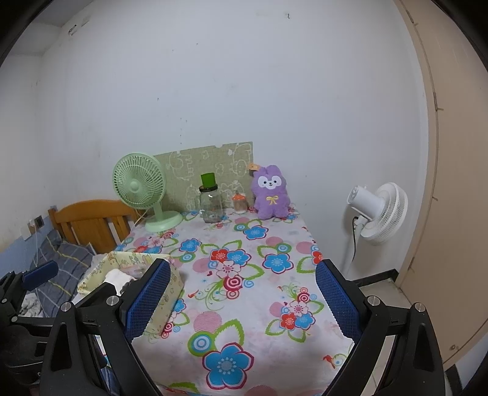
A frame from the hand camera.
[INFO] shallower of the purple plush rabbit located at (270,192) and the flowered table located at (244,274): flowered table
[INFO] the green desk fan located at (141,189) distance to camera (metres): 0.59
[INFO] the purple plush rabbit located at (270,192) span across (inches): 5
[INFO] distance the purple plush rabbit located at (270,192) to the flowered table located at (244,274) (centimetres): 35
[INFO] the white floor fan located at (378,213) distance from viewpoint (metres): 0.63
